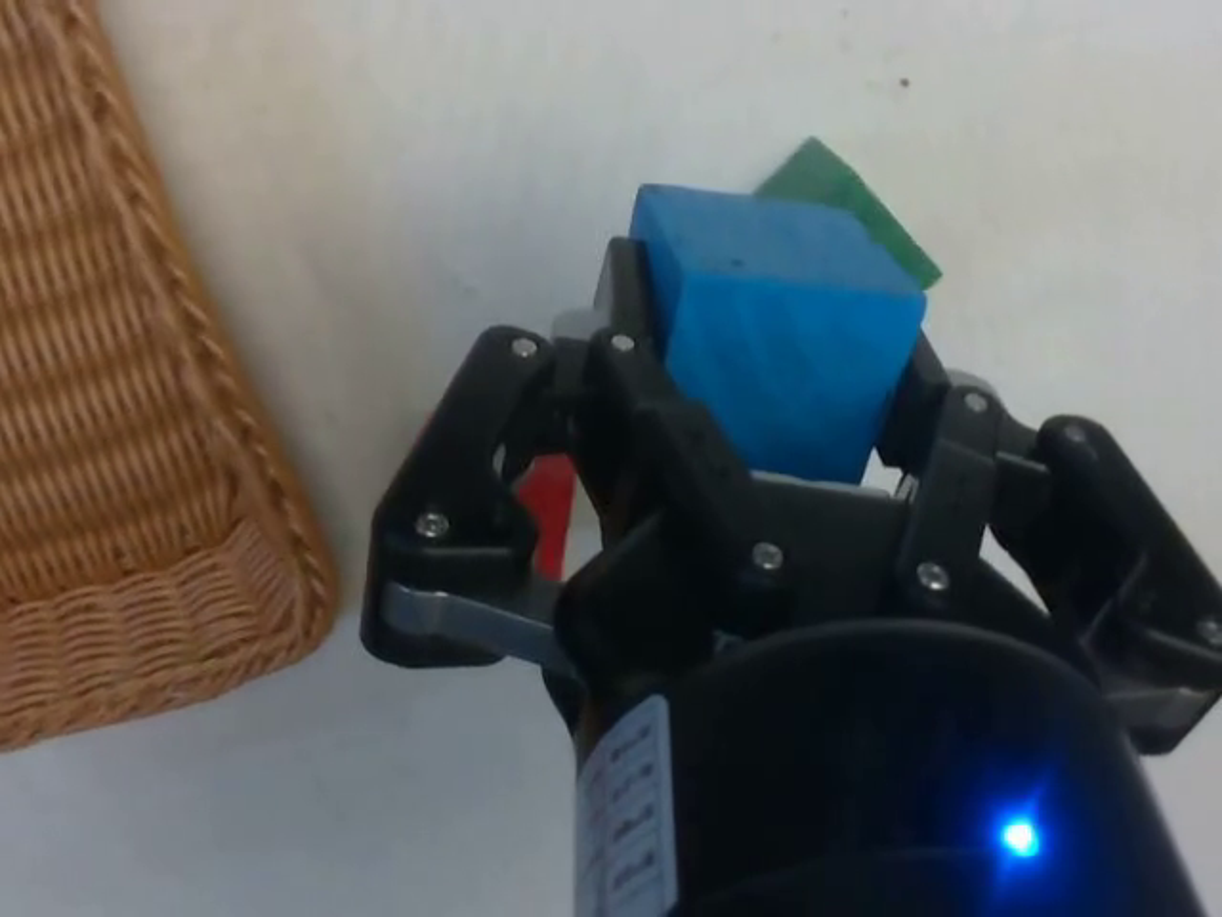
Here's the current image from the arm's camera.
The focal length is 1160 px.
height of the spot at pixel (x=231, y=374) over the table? 5.9 centimeters
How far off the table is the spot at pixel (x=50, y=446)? 1.6 centimeters
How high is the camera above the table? 40.5 centimeters
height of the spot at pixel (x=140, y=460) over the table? 1.5 centimeters
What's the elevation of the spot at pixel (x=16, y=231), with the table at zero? 1.5 centimeters
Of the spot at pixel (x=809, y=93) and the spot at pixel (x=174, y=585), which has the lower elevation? the spot at pixel (x=809, y=93)
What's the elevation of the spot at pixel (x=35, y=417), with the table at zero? 1.6 centimeters
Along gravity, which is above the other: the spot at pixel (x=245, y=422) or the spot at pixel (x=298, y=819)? the spot at pixel (x=245, y=422)
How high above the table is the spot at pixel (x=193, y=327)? 6.0 centimeters
